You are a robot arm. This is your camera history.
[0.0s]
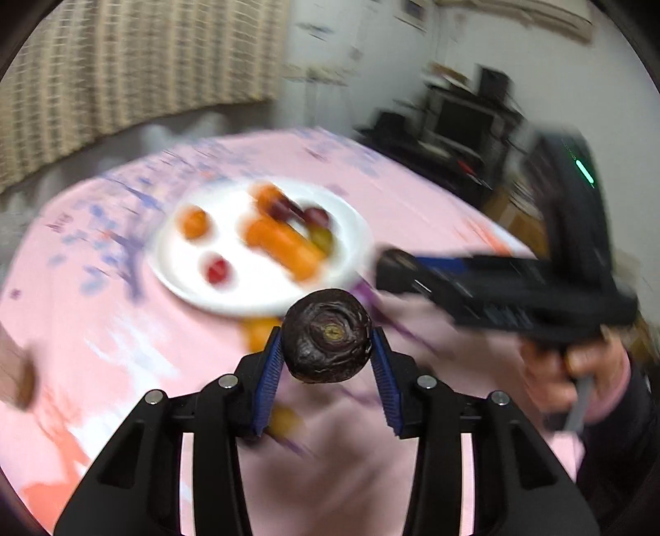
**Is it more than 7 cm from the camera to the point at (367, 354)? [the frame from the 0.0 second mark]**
yes

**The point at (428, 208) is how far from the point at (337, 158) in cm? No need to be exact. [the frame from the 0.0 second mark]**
27 cm

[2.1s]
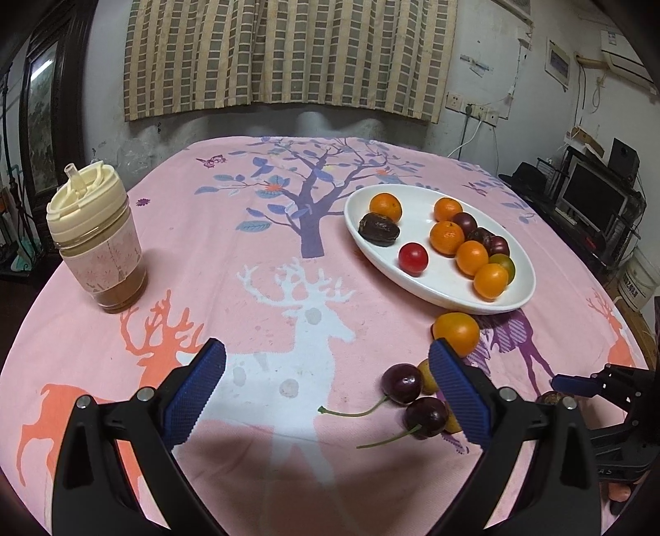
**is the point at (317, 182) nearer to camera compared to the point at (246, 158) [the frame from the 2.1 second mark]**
yes

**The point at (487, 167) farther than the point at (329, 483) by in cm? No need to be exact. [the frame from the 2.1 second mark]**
101 cm

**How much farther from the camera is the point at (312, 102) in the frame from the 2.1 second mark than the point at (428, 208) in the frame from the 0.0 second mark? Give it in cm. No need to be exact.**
48 cm

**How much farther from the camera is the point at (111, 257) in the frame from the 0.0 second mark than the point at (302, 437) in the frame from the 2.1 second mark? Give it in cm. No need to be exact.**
12 cm

